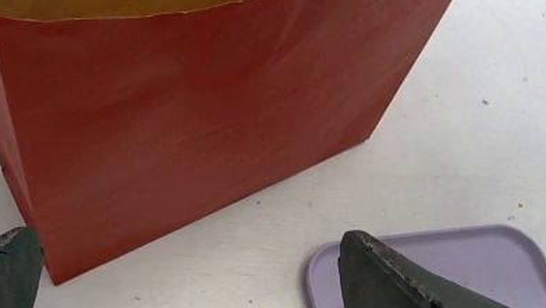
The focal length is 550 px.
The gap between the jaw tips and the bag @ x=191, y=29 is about eleven centimetres.
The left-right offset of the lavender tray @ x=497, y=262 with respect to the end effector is twenty-six centimetres to the right.
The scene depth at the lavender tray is forty-seven centimetres.
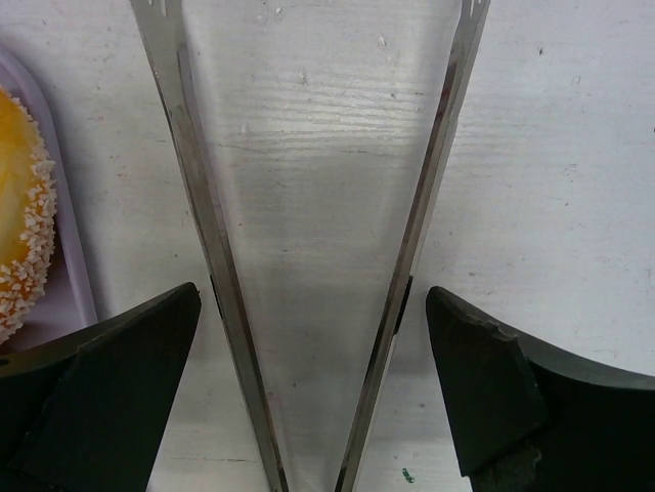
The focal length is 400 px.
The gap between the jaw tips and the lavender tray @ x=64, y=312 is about ten centimetres.
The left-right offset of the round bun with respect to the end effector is eight centimetres to the left.
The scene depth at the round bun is twelve centimetres.
